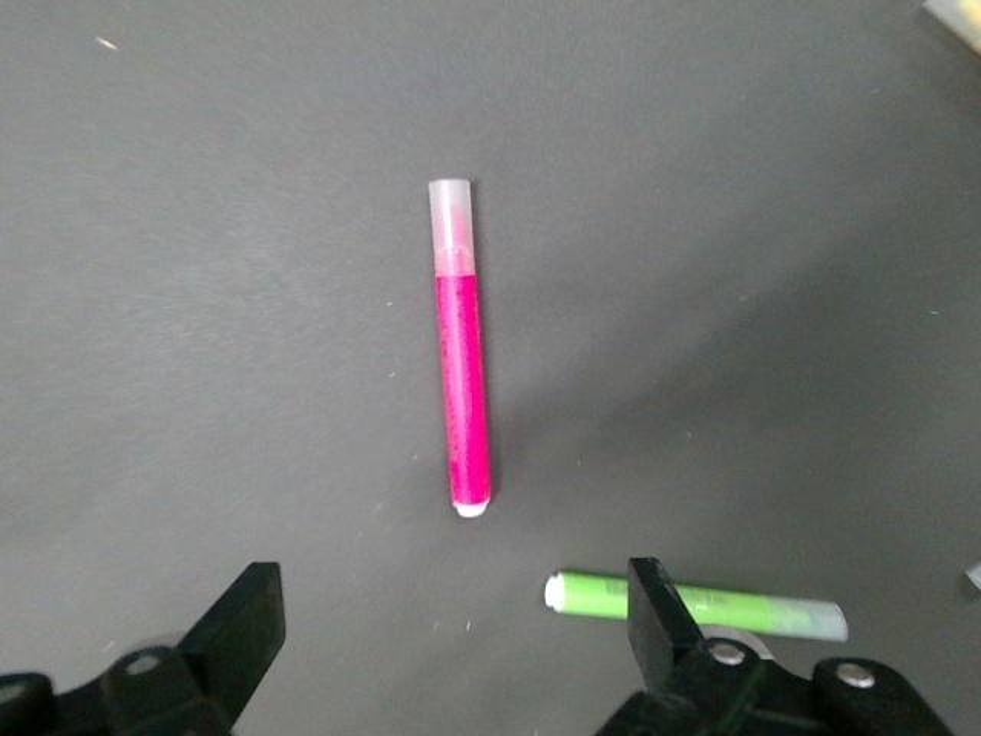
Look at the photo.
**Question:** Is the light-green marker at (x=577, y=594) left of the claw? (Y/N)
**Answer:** N

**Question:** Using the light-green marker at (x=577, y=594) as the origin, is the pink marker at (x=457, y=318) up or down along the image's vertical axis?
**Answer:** Up

